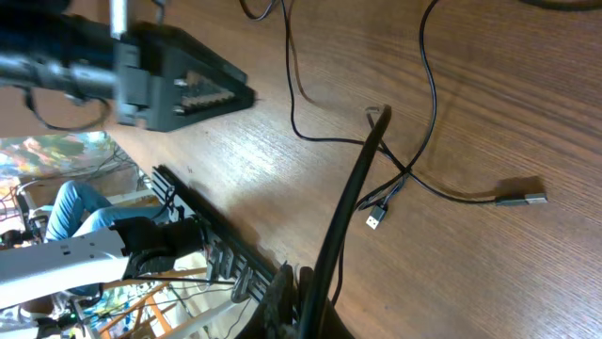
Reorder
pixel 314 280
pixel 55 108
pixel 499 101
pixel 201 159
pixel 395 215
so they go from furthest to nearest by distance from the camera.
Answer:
pixel 55 108 → pixel 201 159 → pixel 395 215 → pixel 499 101 → pixel 314 280

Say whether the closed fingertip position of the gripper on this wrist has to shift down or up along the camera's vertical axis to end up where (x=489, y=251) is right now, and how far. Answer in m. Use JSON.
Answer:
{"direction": "down", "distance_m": 0.041}

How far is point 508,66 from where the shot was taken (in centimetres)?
24.3

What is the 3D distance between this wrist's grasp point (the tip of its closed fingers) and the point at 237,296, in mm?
451

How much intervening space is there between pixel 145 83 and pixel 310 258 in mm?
305

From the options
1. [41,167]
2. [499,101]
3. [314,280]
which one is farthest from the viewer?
[41,167]

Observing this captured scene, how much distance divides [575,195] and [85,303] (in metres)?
1.884

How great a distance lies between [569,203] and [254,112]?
364 millimetres

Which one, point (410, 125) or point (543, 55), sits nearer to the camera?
point (543, 55)

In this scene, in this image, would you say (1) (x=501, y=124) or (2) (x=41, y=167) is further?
(2) (x=41, y=167)

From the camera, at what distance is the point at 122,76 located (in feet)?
0.695

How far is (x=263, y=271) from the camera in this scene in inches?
18.74

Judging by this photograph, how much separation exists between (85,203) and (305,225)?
1753 mm

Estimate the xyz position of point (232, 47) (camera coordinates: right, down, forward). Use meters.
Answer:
(-0.098, -0.181, 0.455)

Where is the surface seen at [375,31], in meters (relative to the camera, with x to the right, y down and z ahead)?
(0.079, -0.139, 0.309)

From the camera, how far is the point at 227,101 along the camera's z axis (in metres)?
0.261

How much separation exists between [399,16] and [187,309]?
116.17 inches

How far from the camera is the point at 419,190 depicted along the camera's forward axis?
1.010 ft

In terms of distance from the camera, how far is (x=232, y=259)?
19.70 inches

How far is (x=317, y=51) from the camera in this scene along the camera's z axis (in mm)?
359

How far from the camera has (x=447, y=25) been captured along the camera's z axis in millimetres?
267

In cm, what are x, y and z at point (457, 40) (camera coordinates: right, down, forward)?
(13.8, -11.2, 26.3)

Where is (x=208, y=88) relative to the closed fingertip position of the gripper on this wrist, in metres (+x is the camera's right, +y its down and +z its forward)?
(-0.073, -0.100, 0.153)

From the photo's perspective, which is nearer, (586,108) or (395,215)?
(586,108)

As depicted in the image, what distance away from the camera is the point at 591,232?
22.7 centimetres

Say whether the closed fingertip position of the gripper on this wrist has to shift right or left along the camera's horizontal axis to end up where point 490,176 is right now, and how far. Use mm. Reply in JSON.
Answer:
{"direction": "right", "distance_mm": 168}

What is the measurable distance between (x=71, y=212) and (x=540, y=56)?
202.4 cm
